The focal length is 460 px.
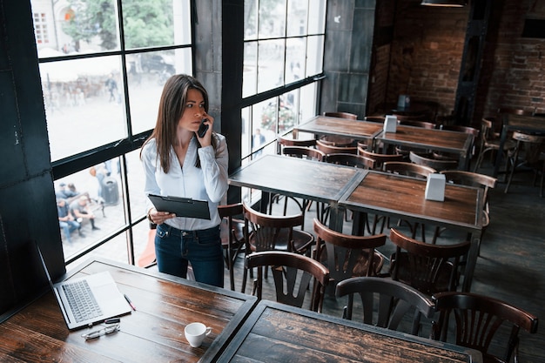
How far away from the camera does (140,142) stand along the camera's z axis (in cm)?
319

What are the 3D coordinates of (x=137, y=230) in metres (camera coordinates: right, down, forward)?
(-0.97, 0.35, 3.32)

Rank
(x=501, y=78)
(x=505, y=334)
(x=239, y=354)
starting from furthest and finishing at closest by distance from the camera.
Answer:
(x=501, y=78)
(x=505, y=334)
(x=239, y=354)

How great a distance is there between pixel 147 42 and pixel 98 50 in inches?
19.8

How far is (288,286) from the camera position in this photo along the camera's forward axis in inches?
99.3

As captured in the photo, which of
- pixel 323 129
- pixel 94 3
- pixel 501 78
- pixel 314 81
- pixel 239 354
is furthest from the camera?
pixel 501 78

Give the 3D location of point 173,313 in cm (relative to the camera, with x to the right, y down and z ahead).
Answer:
(-44, 58, 202)

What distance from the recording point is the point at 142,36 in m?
3.13

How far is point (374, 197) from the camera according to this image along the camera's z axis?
3566mm

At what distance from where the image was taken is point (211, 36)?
3.76 metres

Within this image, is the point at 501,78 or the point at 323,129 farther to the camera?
the point at 501,78

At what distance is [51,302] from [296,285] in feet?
7.14

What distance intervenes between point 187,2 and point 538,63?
6.33 m

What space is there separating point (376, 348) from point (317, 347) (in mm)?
241

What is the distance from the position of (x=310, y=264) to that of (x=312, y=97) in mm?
4829

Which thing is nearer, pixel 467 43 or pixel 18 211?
pixel 18 211

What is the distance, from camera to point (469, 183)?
432 cm

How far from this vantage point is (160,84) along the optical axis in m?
3.41

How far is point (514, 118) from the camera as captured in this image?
21.7 ft

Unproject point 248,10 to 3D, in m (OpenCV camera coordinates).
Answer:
(-0.23, -1.65, 4.43)

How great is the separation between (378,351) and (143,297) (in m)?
1.08

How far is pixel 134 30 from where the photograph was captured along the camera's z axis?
9.91 feet

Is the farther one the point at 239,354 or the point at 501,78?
the point at 501,78
